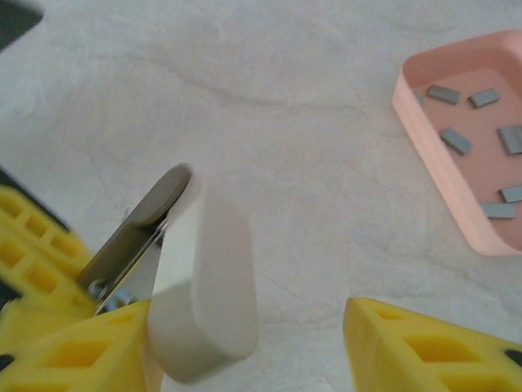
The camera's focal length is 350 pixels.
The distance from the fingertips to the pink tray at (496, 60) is 36.5 centimeters.
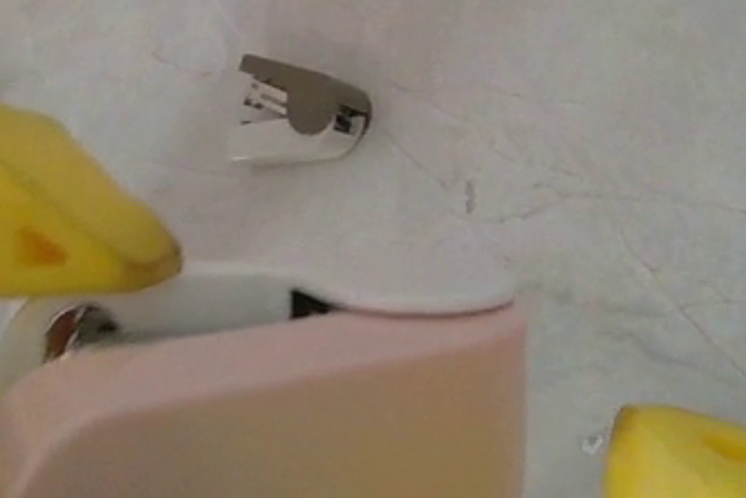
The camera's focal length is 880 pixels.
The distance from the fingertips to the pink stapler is 1.6 centimeters.
